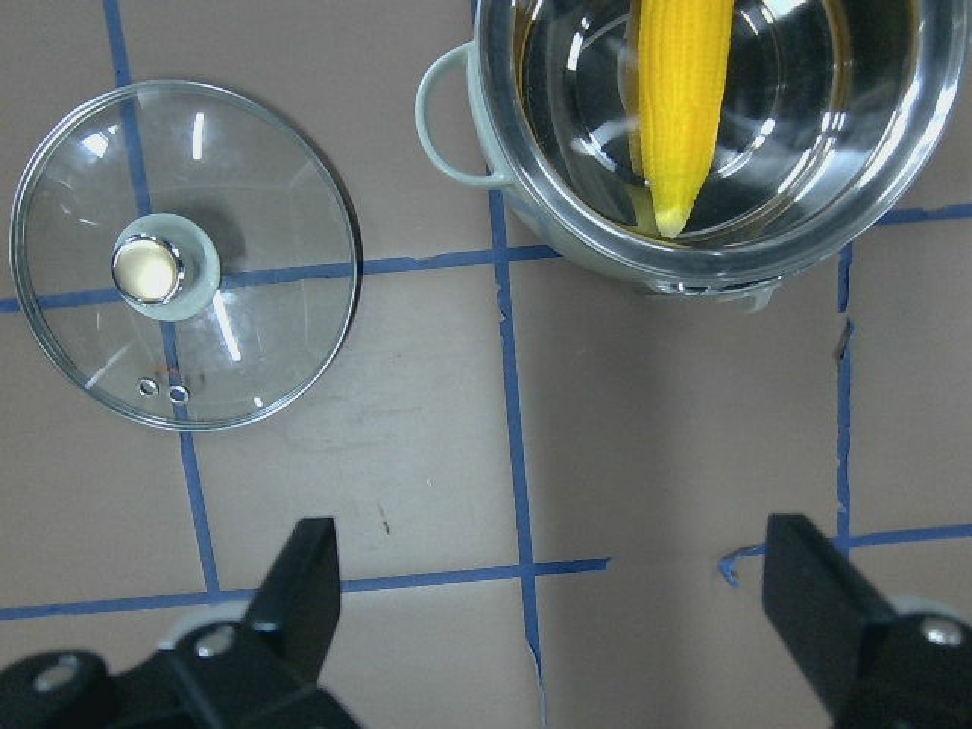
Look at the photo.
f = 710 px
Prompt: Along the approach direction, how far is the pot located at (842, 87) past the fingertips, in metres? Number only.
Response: 0.264

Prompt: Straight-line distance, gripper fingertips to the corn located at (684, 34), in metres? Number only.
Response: 0.311

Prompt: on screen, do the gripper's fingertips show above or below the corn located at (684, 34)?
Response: below

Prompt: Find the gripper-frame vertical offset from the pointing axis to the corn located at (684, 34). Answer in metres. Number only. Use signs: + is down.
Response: -0.163

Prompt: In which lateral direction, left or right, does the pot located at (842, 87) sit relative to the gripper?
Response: right

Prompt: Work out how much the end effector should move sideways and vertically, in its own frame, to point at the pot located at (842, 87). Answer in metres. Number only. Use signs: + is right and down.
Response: (0.170, -0.138)

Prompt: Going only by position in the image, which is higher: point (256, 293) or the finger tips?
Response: point (256, 293)

